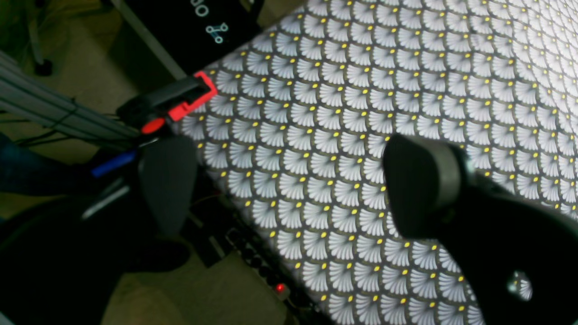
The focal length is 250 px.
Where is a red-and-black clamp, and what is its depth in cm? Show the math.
Pixel: (157, 109)
Edges: (126, 124), (211, 82)
Size in pixels = √((211 − 126)² + (124 − 82)²) = 95 px
Real size ≈ 9.2 cm
Distance from the camera = focal length × real size / size in pixels = 250 × 9.2 / 95 = 24.2 cm
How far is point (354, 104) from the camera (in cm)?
27.6
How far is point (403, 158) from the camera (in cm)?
7.6
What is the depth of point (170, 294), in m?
0.973
